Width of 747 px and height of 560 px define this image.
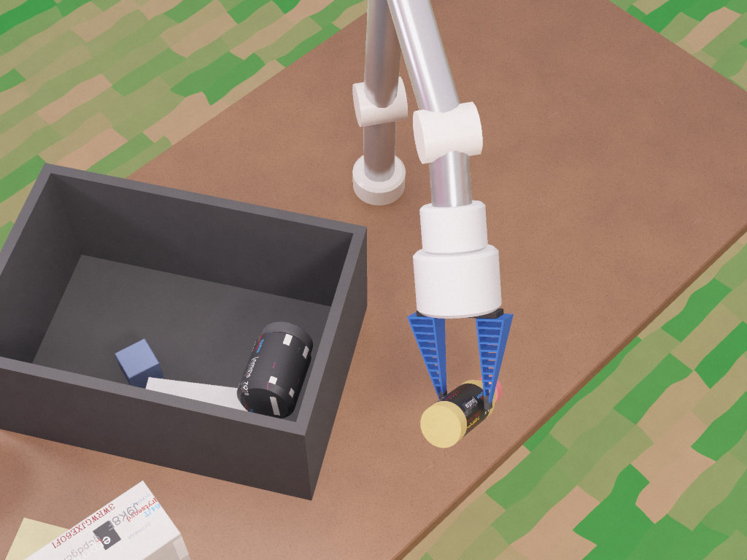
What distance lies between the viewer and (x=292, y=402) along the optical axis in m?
1.24

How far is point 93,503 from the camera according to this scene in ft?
4.21

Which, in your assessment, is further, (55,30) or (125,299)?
(55,30)

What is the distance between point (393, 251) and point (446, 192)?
359 mm

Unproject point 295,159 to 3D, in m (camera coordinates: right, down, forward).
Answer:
(-0.104, -0.161, 1.546)

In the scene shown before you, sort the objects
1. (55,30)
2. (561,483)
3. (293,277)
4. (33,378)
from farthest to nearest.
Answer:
(55,30) > (561,483) > (293,277) > (33,378)

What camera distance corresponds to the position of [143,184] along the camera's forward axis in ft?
4.30

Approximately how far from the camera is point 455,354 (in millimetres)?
1386

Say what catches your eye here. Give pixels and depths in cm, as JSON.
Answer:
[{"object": "bottle", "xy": [457, 413], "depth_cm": 111.1}, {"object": "block", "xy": [138, 364], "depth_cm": 133.1}]

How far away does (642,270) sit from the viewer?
145.2 cm

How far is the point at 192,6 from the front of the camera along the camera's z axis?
2.80 metres

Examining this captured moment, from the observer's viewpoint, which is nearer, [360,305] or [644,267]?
[360,305]

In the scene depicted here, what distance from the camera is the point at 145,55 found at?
2.71m

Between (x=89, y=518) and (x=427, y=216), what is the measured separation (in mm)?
420

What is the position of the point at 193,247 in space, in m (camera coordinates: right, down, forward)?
(-0.214, -0.039, 1.379)

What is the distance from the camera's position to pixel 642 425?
7.231ft

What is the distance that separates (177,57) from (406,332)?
151.7 cm

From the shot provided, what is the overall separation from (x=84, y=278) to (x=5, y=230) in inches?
43.00
